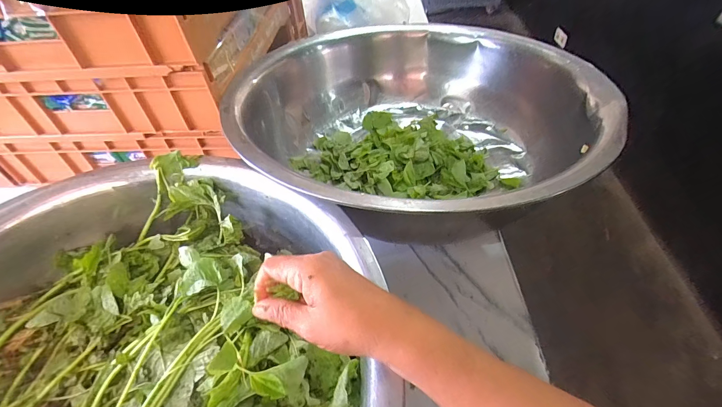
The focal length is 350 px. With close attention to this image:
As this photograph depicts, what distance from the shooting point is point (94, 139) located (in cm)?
63.7

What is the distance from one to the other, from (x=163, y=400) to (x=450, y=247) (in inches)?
16.37

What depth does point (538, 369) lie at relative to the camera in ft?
1.39

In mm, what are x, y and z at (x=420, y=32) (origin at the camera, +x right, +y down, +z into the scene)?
(132, -381, 773)

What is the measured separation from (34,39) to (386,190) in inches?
22.64

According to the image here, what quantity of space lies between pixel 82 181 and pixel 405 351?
47.1 cm

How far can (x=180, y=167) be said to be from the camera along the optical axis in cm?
46.3

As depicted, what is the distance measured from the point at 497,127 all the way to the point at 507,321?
442 mm

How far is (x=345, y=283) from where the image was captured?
25.9 cm

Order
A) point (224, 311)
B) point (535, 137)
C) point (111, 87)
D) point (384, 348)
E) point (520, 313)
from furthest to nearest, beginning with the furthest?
1. point (535, 137)
2. point (111, 87)
3. point (520, 313)
4. point (224, 311)
5. point (384, 348)

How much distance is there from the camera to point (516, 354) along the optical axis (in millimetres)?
437

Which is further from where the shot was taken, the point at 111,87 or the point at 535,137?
the point at 535,137

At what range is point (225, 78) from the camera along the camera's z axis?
0.61 m

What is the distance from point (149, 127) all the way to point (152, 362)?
414 millimetres

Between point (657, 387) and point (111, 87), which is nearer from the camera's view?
point (111, 87)

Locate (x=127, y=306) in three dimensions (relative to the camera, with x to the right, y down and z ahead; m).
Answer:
(-0.273, 0.120, 0.404)

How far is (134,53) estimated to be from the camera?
0.50 m

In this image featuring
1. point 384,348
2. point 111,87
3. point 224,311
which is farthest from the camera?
point 111,87

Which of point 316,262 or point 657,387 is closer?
point 316,262

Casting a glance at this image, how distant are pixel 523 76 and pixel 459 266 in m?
0.41

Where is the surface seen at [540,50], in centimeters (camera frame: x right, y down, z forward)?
(34.4, -29.3, 66.3)

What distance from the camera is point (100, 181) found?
0.46 metres

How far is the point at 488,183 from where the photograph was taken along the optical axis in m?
0.62
